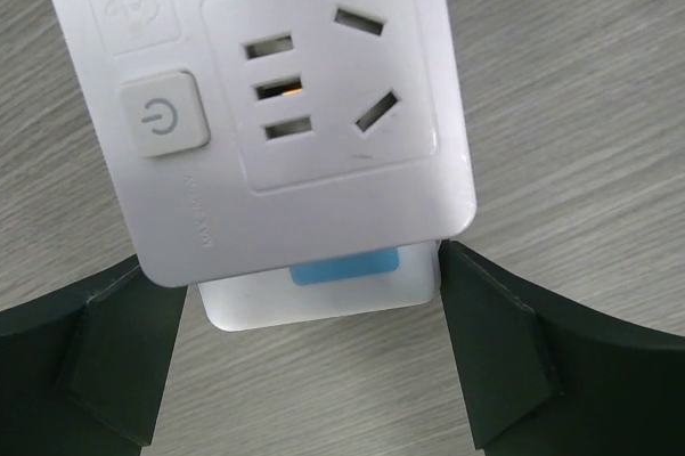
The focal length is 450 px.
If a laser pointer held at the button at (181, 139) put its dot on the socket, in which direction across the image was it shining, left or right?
right
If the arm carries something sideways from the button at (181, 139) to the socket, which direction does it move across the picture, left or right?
right
